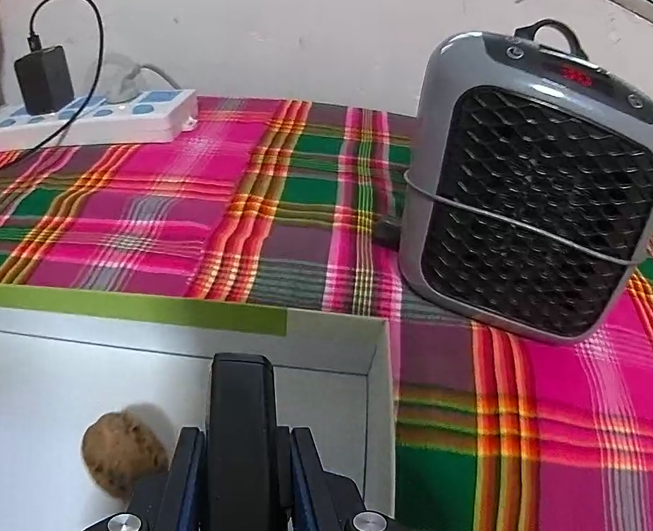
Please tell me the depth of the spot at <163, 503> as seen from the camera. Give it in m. Roughly 0.074 metres.
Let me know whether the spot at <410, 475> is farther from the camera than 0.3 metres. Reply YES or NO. NO
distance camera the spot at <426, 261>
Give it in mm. 193 millimetres, roughly.
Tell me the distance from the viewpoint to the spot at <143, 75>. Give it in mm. Roughly 382 millimetres.
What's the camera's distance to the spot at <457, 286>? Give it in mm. 191 millimetres, roughly.
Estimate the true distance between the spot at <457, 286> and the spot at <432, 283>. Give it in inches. I get 0.5 inches.
